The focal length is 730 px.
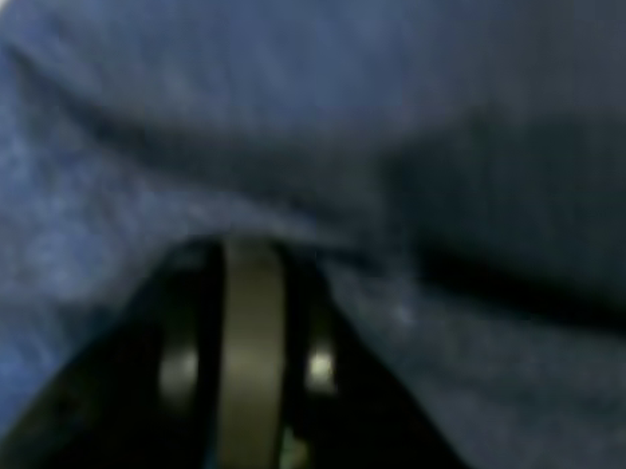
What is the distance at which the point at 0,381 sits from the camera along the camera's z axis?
0.10 m

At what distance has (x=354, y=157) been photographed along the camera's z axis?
0.371ft

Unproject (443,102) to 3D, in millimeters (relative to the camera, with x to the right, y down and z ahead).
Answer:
(19, -19, 114)

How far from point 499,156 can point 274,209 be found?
1.38 inches

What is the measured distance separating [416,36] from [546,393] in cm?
6.0

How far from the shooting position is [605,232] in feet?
0.40

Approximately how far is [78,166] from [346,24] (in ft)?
0.14

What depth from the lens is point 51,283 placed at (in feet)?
0.35

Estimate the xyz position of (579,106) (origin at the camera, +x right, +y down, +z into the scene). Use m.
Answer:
(0.040, -0.019, 0.118)

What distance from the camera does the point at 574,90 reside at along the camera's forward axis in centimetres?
11.8

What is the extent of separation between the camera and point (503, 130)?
0.12 meters

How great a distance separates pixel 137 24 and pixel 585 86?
0.07 m

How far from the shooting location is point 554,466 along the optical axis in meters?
0.12

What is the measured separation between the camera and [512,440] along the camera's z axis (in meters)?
0.12

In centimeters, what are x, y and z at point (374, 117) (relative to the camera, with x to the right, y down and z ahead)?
(0.9, -1.7, 11.2)

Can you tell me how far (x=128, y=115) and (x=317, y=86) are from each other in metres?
0.03

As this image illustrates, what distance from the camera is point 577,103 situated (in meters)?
0.12
